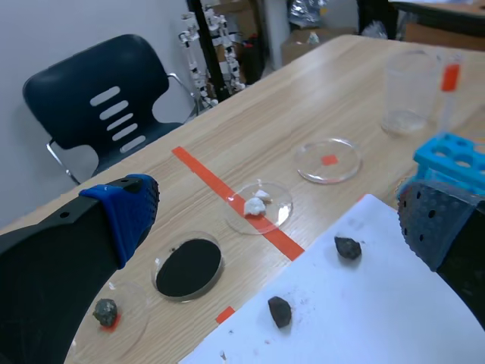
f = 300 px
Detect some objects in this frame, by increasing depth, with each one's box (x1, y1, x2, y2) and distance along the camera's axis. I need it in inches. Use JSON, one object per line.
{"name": "test tube", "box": [437, 53, 462, 140], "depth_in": 10.1}
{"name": "white paper sheet", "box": [180, 195, 485, 364], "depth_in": 10.7}
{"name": "dark rock", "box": [268, 297, 292, 328], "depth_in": 10.8}
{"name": "blue test tube rack", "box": [398, 133, 485, 199], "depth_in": 11.3}
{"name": "dark rock", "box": [334, 237, 361, 260], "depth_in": 12.0}
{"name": "clear petri dish", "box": [70, 282, 149, 364], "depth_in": 12.2}
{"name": "dark rock", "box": [92, 299, 117, 327], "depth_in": 12.4}
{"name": "clear petri dish", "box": [151, 231, 224, 303], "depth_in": 13.8}
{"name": "clear plastic beaker", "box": [382, 50, 440, 134], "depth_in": 14.6}
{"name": "white chunk", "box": [244, 197, 266, 215], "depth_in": 15.0}
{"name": "clear petri dish", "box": [223, 180, 293, 234], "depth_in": 15.1}
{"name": "white chunk", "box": [255, 190, 271, 202], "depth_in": 15.5}
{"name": "clear petri dish", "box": [295, 138, 362, 184], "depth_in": 16.8}
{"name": "cardboard box", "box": [405, 24, 485, 51], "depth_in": 36.9}
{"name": "dark blue chair", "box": [23, 35, 196, 184], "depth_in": 40.9}
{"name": "cardboard box", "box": [281, 27, 356, 66], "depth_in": 77.8}

